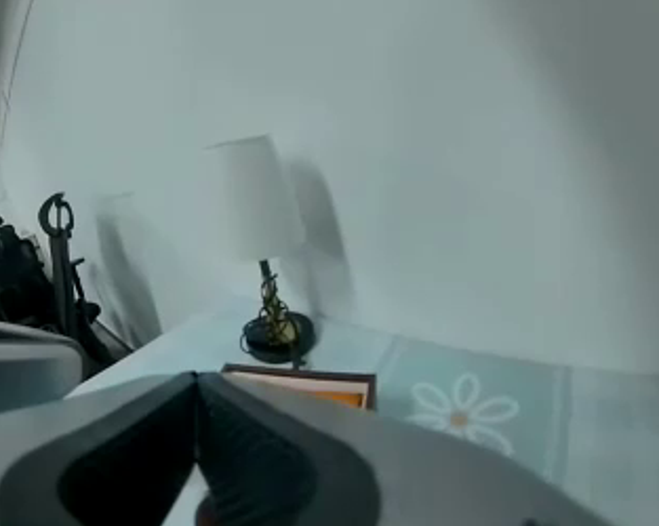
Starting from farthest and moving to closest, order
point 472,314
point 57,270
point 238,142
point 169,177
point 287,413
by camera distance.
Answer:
point 57,270, point 169,177, point 472,314, point 238,142, point 287,413

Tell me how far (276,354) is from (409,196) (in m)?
0.331

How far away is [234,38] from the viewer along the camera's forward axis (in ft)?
1.558

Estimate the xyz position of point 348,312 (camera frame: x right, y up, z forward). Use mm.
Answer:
(37, -93, 633)

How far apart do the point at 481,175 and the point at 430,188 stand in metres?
0.069

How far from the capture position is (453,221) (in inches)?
18.31

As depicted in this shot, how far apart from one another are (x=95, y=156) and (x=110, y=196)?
0.177 meters

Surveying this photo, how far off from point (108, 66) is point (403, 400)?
1099 millimetres

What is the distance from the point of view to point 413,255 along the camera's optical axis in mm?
519

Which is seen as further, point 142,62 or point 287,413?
point 142,62

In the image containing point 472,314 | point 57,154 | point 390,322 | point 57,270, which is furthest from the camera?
point 57,154

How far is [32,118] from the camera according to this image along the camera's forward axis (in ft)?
3.972

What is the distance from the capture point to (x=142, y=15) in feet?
1.747

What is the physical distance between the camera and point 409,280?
54.1 cm

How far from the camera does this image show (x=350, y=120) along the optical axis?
0.466 metres

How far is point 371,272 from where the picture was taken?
0.570 m

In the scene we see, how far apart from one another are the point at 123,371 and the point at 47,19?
4.843ft

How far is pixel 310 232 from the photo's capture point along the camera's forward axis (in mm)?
598

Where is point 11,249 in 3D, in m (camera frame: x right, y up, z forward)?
(-1.779, 0.011, 1.215)

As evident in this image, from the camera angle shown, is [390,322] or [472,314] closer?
[472,314]

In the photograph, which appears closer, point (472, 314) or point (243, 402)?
point (243, 402)

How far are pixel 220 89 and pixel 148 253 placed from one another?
0.710m

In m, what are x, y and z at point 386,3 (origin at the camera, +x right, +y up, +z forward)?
(0.102, 0.329, 0.358)
